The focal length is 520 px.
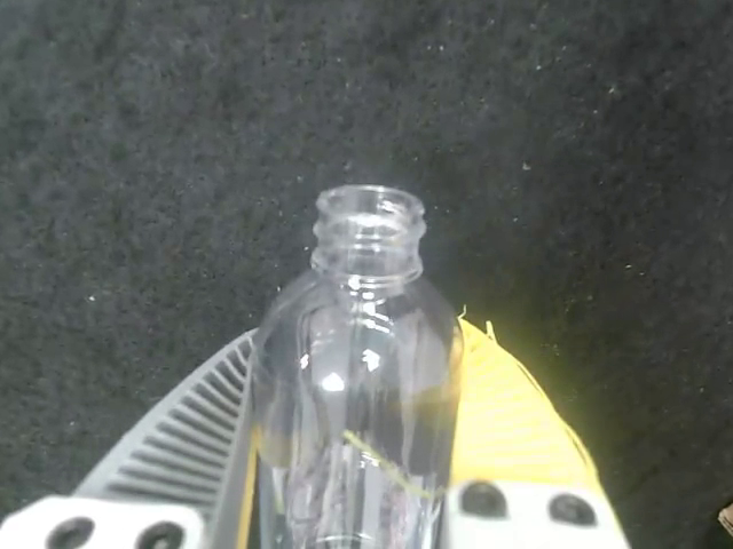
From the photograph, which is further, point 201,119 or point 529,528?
point 201,119

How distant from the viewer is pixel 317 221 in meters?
0.127

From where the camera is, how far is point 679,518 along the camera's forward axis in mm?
169

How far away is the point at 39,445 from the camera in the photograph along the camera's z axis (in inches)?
5.80

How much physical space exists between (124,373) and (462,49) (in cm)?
11.8

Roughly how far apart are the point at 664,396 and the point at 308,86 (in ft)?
0.435

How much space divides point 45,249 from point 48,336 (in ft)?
0.079

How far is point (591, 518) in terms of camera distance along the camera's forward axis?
73 mm

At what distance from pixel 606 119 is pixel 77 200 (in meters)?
0.127

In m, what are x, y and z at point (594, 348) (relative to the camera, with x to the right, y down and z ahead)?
(0.067, 0.023, 0.145)

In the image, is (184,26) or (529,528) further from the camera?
(184,26)

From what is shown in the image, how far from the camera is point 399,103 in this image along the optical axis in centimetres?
12.0

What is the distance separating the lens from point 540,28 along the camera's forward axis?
11.7 centimetres

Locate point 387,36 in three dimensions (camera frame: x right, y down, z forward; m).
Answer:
(0.008, -0.051, 0.116)

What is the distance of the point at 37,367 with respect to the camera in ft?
0.457

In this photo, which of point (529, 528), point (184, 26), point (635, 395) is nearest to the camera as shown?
point (529, 528)

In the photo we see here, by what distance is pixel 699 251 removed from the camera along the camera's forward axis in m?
0.138

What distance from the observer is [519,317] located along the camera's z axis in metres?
0.141

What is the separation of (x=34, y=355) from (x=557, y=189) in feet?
0.463

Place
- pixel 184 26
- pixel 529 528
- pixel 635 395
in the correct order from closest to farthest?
pixel 529 528, pixel 184 26, pixel 635 395

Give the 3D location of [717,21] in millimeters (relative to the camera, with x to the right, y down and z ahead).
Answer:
(84, -57, 119)

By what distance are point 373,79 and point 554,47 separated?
0.136 ft
